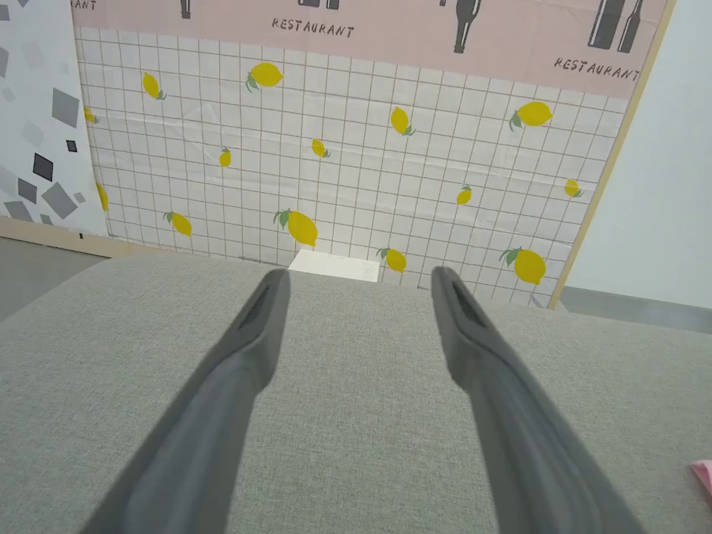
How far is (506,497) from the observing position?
2.48 inches

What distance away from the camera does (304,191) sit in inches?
34.77

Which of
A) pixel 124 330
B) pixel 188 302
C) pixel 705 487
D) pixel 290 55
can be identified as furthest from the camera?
pixel 290 55

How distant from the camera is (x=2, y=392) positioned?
24.2 cm

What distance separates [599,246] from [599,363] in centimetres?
87.8

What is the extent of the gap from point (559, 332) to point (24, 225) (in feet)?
4.523

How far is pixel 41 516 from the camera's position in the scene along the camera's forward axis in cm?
17.9

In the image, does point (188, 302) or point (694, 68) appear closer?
point (188, 302)

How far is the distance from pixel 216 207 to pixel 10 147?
0.589 meters

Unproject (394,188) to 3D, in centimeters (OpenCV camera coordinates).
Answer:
(8.8, -18.8, 85.7)

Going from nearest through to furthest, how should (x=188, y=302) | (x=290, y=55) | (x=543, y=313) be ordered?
(x=188, y=302)
(x=543, y=313)
(x=290, y=55)

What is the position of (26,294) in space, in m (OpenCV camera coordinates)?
(-0.832, 0.071, 0.867)

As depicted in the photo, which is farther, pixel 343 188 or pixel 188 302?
pixel 343 188

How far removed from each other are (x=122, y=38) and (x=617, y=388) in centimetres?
106.2

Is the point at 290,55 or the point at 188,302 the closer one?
the point at 188,302

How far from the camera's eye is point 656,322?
1.068m

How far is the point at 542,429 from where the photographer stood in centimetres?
6.3

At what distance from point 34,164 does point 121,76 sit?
38.9 centimetres

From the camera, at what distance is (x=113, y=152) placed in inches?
34.76

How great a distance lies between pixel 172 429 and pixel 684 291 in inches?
57.72

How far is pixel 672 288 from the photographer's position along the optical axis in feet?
3.617

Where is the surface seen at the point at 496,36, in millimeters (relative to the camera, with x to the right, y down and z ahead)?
(277, -457, 699)

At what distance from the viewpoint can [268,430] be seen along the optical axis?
239 mm
